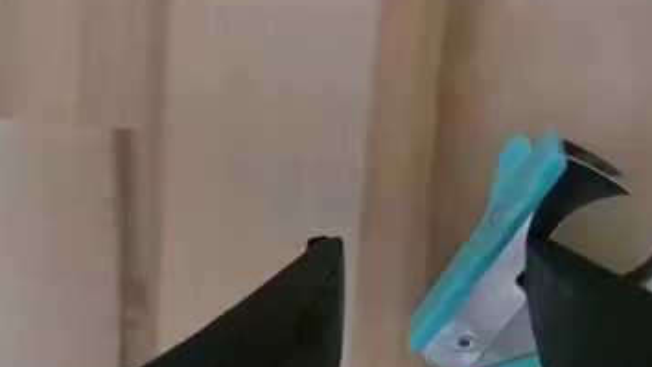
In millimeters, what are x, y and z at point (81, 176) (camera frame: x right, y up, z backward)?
(-53, 2, -137)

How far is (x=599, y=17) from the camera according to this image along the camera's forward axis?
11.4 cm

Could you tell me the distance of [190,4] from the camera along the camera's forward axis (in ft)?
0.409

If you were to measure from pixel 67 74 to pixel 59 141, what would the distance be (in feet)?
0.048

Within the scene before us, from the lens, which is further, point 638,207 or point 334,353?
point 638,207

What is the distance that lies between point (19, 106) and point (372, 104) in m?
0.077

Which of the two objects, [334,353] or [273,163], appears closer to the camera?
[334,353]

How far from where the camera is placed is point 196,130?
0.430 ft

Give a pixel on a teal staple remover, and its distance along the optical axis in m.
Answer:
(489, 301), 0.117 m

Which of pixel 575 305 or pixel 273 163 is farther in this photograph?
pixel 273 163

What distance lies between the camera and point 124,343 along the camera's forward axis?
0.481ft

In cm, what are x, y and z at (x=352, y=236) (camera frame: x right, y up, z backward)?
(0.6, -1.2, -13.2)

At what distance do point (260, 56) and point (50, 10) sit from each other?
0.045m

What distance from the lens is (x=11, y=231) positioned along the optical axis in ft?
0.468

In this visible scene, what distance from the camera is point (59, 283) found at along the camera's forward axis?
0.145m

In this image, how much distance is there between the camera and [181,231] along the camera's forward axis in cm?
13.7

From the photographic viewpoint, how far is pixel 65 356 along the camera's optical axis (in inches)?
5.88

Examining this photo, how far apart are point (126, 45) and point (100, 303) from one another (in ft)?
0.196
